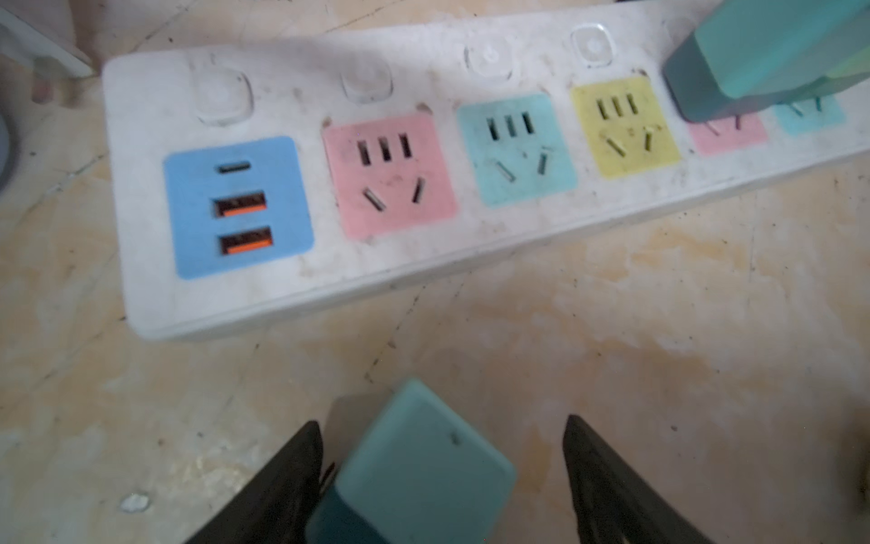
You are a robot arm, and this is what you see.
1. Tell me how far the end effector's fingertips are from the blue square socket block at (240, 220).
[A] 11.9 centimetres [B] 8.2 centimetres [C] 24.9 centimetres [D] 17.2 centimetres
B
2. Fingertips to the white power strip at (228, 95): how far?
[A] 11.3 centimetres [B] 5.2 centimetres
A
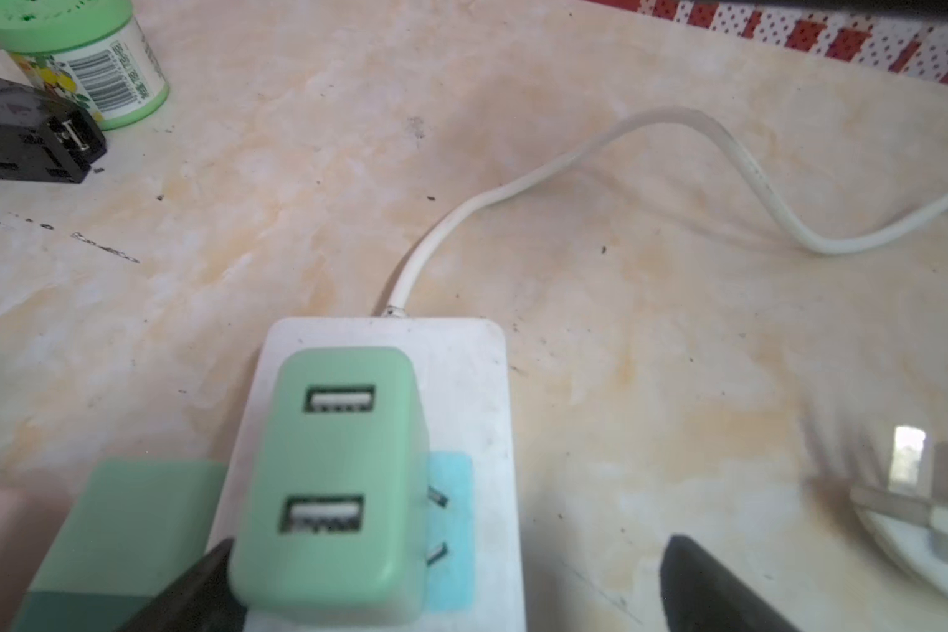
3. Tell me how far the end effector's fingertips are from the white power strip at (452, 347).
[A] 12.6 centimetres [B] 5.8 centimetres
B
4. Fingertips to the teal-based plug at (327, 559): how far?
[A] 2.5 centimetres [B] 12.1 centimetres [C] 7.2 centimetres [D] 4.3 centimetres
D
